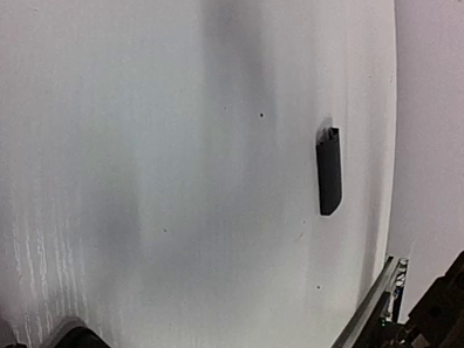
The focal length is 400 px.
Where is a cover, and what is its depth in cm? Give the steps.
Pixel: (329, 170)
Opposite edges: (326, 120), (331, 213)
Apparent span = √((331 − 326)² + (213 − 120)²) = 93 px
True span ≈ 6.9 cm
Distance from the camera = focal length × true span ÷ apparent span = 400 × 6.9 ÷ 93 = 29.7 cm
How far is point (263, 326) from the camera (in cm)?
21.9
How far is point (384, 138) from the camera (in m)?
0.473
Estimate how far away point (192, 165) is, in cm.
15.3
